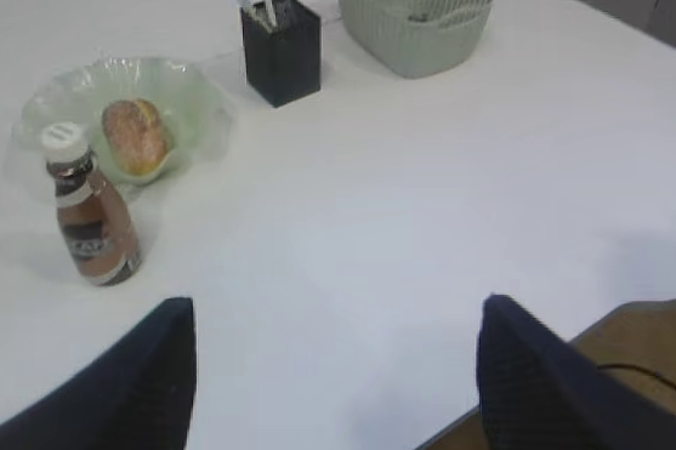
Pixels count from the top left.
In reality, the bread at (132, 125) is 58 millimeters wide.
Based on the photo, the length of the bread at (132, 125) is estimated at 84 millimeters.
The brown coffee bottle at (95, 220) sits 498 millimeters from the camera.
